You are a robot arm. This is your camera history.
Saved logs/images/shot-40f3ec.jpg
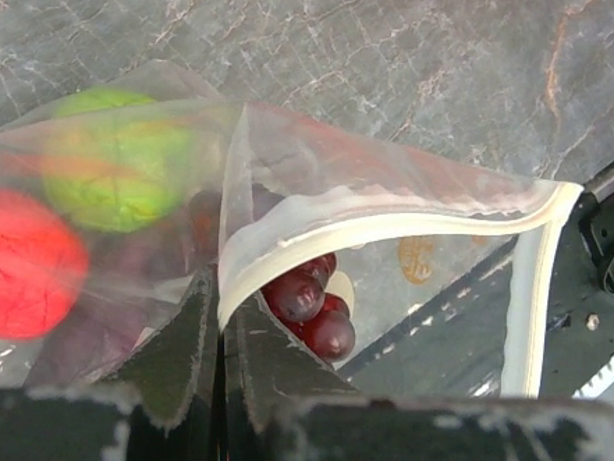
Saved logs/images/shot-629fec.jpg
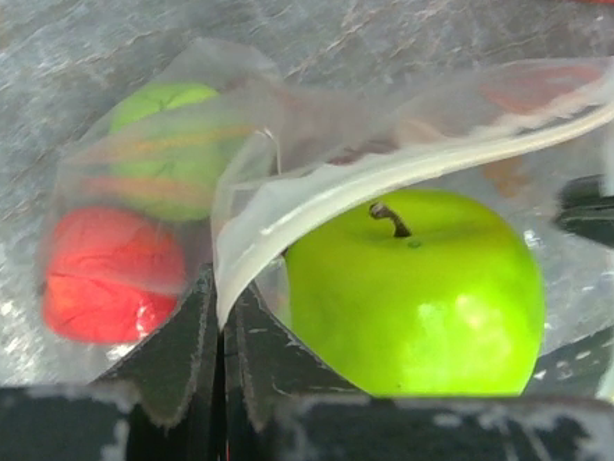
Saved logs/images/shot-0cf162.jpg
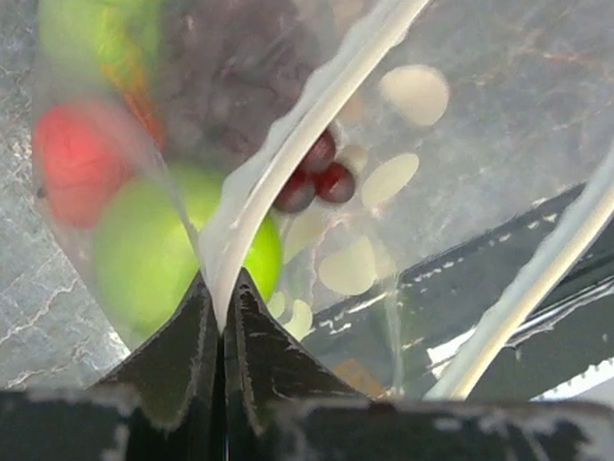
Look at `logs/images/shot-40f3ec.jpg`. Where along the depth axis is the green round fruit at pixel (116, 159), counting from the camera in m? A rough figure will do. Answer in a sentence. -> The camera depth at the green round fruit at pixel (116, 159) is 0.28 metres.
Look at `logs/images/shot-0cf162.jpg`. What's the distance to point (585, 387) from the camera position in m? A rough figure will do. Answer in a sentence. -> Point (585, 387) has a depth from the camera of 0.44 metres.
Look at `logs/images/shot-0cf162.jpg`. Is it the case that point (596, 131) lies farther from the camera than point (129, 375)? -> Yes
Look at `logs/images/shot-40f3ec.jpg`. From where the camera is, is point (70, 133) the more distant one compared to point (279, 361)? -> Yes
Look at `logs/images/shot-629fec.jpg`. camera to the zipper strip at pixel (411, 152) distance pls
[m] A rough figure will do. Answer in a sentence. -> Measured from the camera, the zipper strip at pixel (411, 152) is 0.14 metres away.
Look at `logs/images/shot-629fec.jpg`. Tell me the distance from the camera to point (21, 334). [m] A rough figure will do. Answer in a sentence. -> Judging by eye, point (21, 334) is 0.29 metres from the camera.
